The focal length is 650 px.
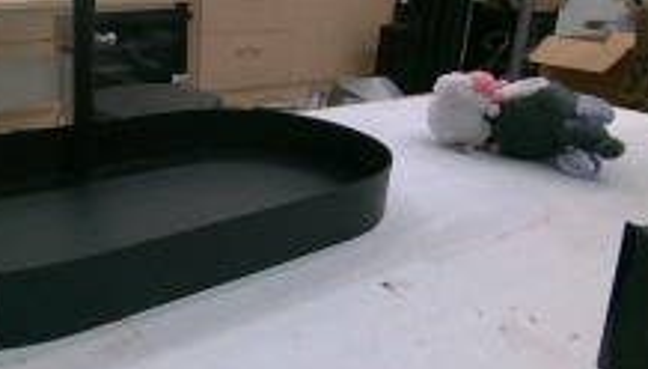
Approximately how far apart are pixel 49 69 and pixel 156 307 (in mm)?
1892

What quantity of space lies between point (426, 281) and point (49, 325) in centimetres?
16.1

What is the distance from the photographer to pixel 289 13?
127.72 inches

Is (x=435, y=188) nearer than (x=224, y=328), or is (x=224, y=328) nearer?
(x=224, y=328)

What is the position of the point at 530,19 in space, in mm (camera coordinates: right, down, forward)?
(1029, -835, 3498)

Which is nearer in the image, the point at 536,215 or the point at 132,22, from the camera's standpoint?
the point at 536,215

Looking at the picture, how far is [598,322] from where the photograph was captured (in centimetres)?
27.6

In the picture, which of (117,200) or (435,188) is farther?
(435,188)

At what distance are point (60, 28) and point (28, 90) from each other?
0.251 metres

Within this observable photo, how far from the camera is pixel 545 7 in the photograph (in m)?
3.809

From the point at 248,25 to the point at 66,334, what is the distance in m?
3.015

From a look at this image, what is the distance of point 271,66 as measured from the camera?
3.291 m

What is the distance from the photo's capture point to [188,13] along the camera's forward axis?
9.552 ft

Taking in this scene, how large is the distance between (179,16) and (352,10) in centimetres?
102.6

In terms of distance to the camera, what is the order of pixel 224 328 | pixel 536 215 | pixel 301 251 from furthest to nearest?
pixel 536 215 > pixel 301 251 > pixel 224 328

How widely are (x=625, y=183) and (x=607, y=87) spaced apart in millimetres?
2036

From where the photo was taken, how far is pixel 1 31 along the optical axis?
206.6 centimetres

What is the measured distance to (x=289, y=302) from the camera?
0.262m

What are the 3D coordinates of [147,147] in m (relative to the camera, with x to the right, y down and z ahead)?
(-0.112, -0.023, 0.397)

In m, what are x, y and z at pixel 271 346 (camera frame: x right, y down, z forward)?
(-0.019, 0.059, 0.232)

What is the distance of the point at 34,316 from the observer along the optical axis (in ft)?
0.686

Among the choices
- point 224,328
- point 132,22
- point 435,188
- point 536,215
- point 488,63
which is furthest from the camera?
point 488,63

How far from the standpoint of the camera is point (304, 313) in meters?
0.255
